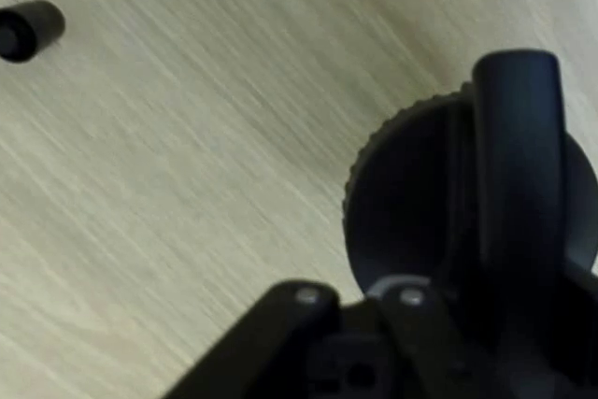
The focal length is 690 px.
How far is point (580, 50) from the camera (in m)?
0.244
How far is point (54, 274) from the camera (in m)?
0.300
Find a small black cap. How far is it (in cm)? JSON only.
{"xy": [25, 26], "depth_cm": 22.5}
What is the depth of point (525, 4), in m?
0.238
